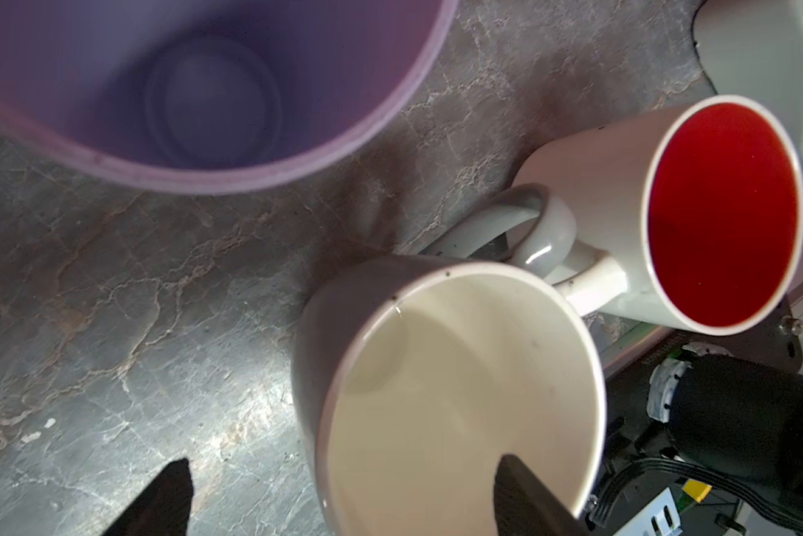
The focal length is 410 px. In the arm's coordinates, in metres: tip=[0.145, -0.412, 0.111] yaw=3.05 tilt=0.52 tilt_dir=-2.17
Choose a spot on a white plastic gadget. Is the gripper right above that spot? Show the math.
White plastic gadget: at (786, 49)
Going straight down, the gripper lands at: (339, 484)
Gap right in the image ≈ 0.266 m
Gap up in the image ≈ 0.147 m
Image right, in the arm's axes = (cos(yaw), sin(yaw)) = (cos(3.05), sin(3.05)) = (-0.996, 0.091)
Image up, in the arm's axes = (-sin(yaw), cos(yaw)) = (-0.091, -0.996)
Move = gap right × image right + gap up × image up = 0.266 × (-0.996, 0.091) + 0.147 × (-0.091, -0.996) = (-0.278, -0.122) m
Target = tip + move = (0.145, -0.412) + (-0.278, -0.122) = (-0.133, -0.534) m
Distance to move = √((-0.278)² + (-0.122)²) = 0.304 m
Lined up (within 0.02 m)? 0.304 ≥ 0.02, so no
